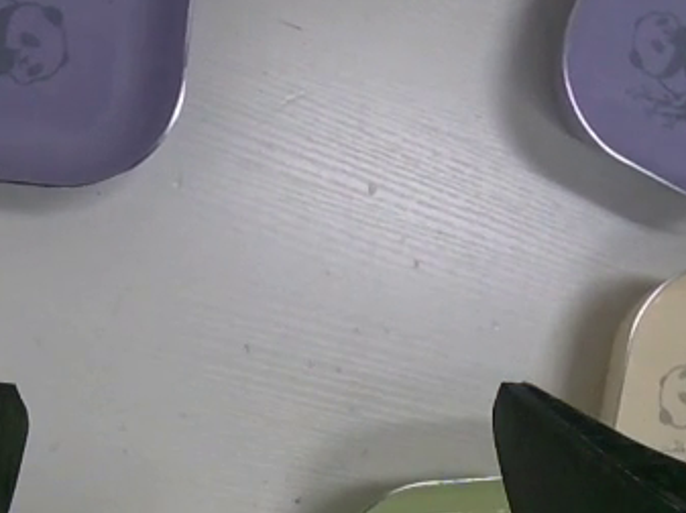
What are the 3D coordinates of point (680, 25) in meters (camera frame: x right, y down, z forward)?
(0.170, -0.116, 0.422)

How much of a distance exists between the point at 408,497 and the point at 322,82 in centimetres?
19.4

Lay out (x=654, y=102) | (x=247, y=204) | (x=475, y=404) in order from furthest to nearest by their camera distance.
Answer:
1. (x=654, y=102)
2. (x=475, y=404)
3. (x=247, y=204)

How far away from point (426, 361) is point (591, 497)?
269mm

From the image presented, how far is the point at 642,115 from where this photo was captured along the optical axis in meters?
0.413

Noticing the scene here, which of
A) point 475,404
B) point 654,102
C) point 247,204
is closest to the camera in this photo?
point 247,204

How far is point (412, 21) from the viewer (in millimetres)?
381

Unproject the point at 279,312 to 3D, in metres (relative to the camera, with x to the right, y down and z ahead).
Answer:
(-0.029, 0.025, 0.356)

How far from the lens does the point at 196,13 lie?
35.3 cm

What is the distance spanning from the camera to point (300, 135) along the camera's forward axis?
363mm

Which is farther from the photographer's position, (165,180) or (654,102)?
(654,102)

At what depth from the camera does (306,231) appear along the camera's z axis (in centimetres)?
36.2

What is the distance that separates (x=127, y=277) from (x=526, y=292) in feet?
0.620

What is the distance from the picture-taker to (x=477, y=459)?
380 mm

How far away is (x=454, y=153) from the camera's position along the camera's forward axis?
38.4 cm

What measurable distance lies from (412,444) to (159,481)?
117 mm

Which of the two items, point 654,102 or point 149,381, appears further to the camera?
point 654,102

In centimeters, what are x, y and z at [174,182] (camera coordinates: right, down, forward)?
(-7.4, -3.2, 34.6)

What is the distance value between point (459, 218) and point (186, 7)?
15.6cm

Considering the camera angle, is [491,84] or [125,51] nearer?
[125,51]

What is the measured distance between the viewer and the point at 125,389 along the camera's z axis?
1.098 ft

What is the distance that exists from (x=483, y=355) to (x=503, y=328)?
0.64 inches

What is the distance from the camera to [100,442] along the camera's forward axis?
33.1 centimetres
